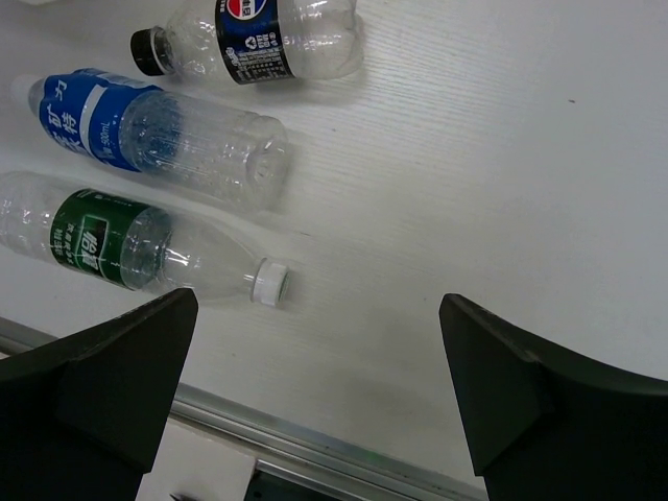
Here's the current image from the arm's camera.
**Question:** What distance separates the spot at pixel 475,52 from the spot at pixel 25,19 in centimeters? Round it. Leave out the unit.
**Answer:** 36

**Question:** Estimate the distance from the camera to the spot at pixel 572,157. (in centimeters) Round it. Leave out the unit.
**Answer:** 28

**Question:** Can you tell me which is farther away, the spot at pixel 25,19 or the spot at pixel 34,230?
**Answer:** spot at pixel 25,19

